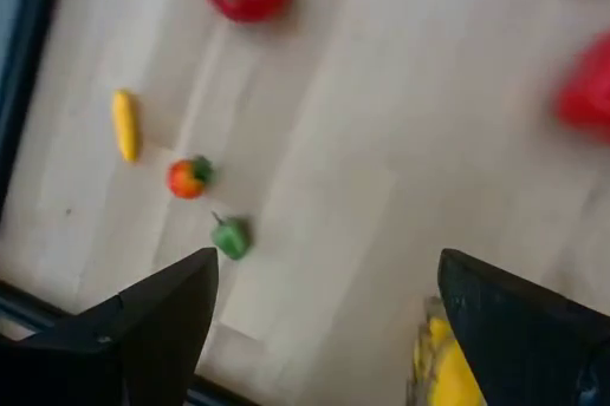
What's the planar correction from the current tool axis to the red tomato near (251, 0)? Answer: left: 4.4 cm, up: 9.4 cm
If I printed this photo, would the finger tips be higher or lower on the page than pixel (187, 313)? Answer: higher
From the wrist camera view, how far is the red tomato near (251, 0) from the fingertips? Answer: 22.5 cm
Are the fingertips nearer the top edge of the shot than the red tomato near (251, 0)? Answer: no
